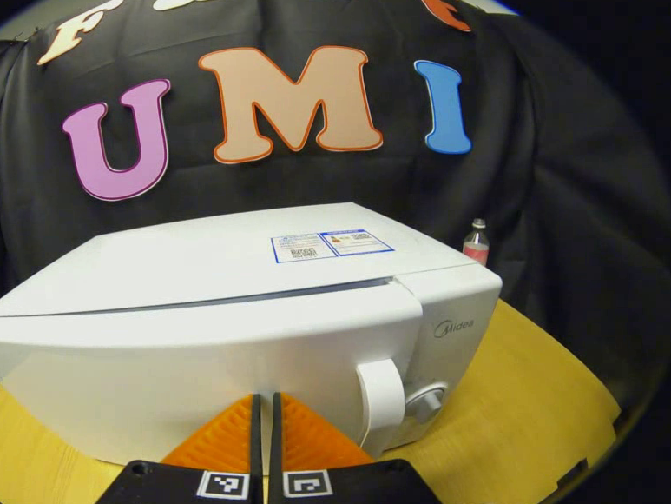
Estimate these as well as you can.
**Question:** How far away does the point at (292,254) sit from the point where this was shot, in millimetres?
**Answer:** The point at (292,254) sits about 181 millimetres away.

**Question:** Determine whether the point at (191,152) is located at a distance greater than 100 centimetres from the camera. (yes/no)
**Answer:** No.

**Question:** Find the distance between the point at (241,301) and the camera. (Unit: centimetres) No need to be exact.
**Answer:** Close to 12 centimetres.

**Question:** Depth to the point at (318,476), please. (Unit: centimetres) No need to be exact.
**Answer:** Somewhere near 6 centimetres.

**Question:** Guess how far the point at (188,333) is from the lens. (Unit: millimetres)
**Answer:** About 101 millimetres.

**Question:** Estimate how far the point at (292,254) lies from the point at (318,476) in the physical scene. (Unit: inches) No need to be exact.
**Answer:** That's roughly 6 inches.

